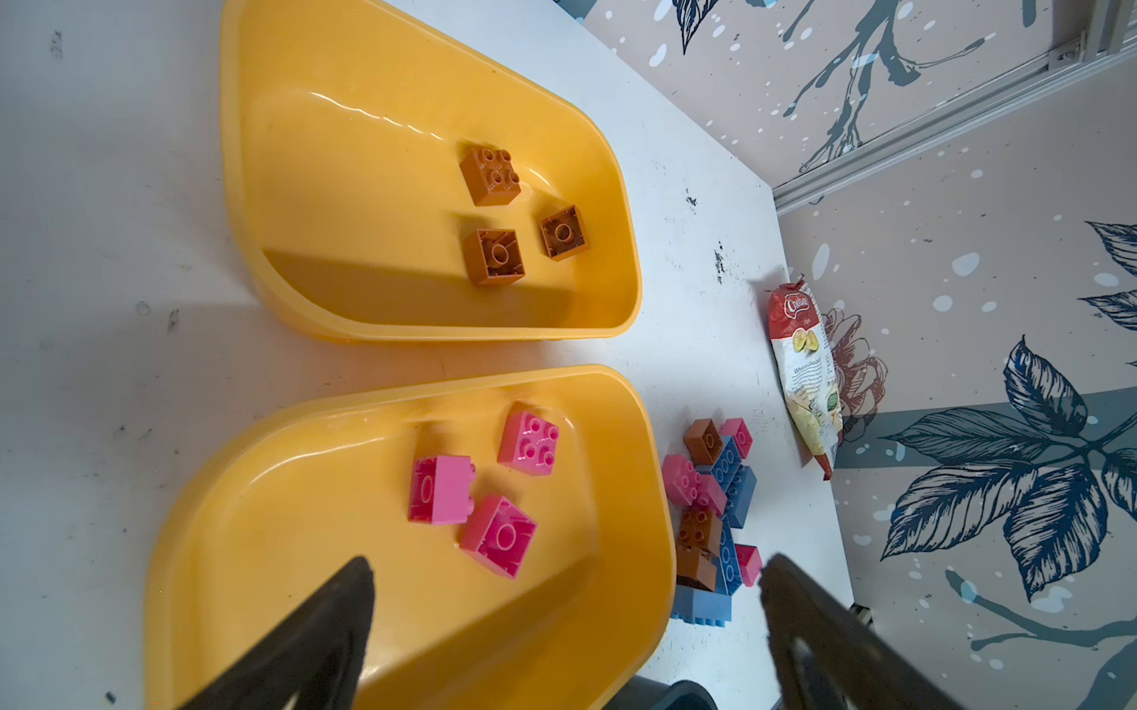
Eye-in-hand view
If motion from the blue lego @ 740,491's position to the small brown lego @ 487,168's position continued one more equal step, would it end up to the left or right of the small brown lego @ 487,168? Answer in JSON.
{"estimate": "left"}
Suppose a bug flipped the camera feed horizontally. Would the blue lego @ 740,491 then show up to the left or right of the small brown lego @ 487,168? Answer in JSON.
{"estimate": "left"}
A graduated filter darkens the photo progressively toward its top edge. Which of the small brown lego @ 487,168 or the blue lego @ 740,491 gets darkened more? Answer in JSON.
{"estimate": "the small brown lego"}
